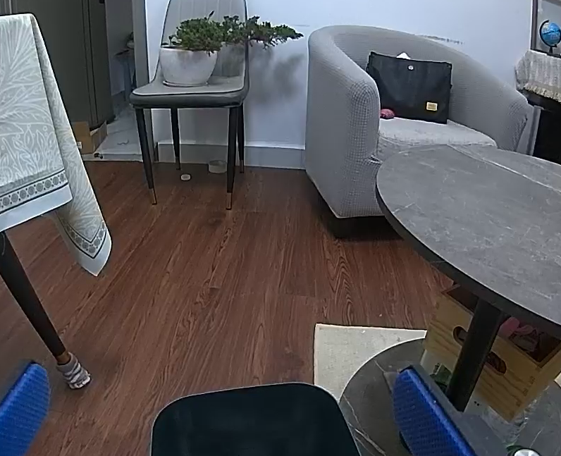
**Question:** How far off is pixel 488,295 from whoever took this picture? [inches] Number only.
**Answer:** 11.6

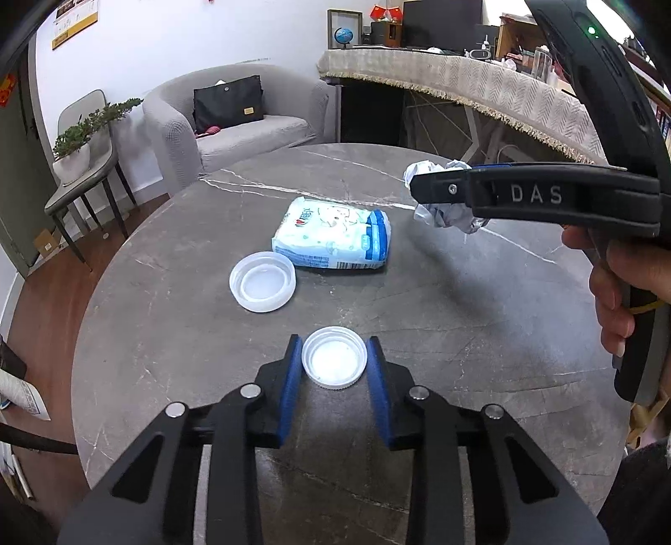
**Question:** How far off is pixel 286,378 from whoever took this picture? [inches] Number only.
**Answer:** 3.6

